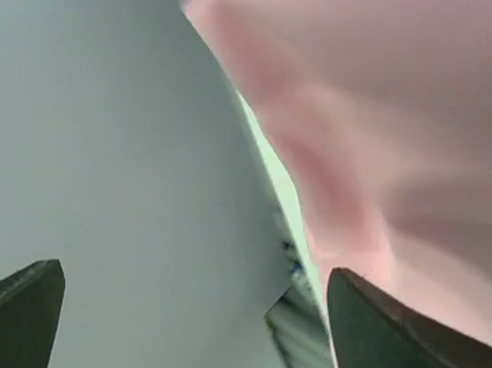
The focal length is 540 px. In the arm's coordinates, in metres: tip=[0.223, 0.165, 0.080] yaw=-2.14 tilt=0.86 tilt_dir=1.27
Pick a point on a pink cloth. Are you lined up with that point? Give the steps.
Pink cloth: at (441, 69)
Where the gripper would land, going straight down: (327, 167)
Gap right in the picture: about 0.015 m
Gap up in the picture: about 0.047 m
Picture right, in the arm's axes = (cos(yaw), sin(yaw)) = (cos(-2.14), sin(-2.14)) = (-0.539, -0.842)
Picture up, in the arm's axes = (-sin(yaw), cos(yaw)) = (0.842, -0.539)
Move = gap right * picture right + gap up * picture up = 0.015 * (-0.539, -0.842) + 0.047 * (0.842, -0.539) = (0.031, -0.038) m
Goal = tip + move = (0.223, 0.165) + (0.031, -0.038) = (0.254, 0.127) m
Distance to move = sqrt(0.031^2 + (-0.038)^2) = 0.049 m
Lined up (within 0.02 m)? 0.049 >= 0.02, so no
